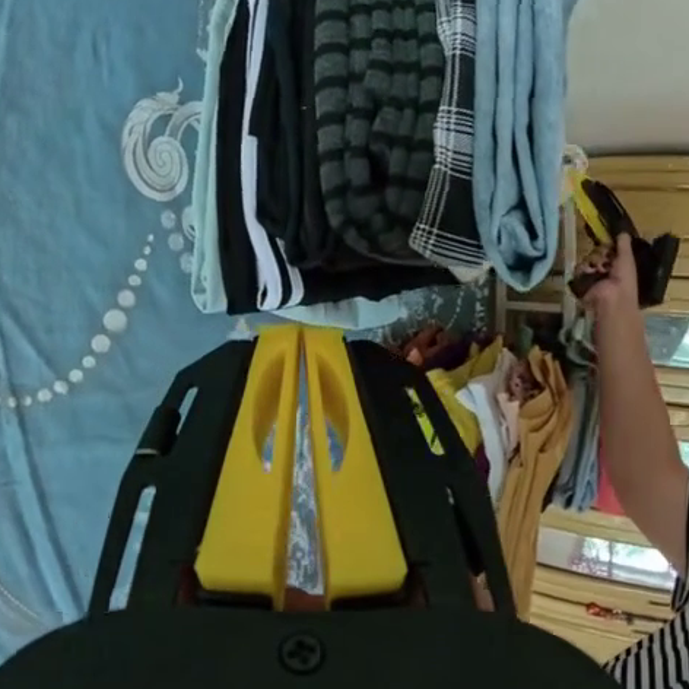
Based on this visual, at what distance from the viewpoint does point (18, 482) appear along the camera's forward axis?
260mm

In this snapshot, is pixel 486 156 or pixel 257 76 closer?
pixel 486 156

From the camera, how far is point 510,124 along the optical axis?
0.22 m

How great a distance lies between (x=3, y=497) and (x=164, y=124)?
37.5 cm

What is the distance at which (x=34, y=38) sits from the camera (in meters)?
0.22

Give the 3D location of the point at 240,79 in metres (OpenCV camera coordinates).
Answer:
(-0.100, -0.270, 0.358)

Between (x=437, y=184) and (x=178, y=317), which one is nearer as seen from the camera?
(x=437, y=184)

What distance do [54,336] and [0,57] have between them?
0.800 ft

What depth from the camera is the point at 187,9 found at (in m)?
0.34

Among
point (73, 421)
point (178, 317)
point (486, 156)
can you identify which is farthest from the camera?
point (178, 317)

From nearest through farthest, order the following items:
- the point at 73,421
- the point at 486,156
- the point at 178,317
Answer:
the point at 486,156
the point at 73,421
the point at 178,317

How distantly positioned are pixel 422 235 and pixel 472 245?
0.108 feet

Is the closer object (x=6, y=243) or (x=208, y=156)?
(x=6, y=243)

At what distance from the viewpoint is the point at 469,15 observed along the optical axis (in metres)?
0.21

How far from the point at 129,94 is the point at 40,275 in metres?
0.19

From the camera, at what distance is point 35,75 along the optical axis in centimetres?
23.5

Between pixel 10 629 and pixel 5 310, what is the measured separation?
0.29 metres

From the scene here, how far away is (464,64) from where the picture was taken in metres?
0.23

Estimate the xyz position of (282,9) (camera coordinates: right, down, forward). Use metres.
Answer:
(-0.050, -0.314, 0.307)

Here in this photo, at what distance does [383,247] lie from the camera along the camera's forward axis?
0.919ft

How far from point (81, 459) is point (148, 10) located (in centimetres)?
45.1

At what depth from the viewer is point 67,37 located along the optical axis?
249mm

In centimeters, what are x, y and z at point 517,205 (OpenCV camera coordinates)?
(10.9, -8.6, 23.9)
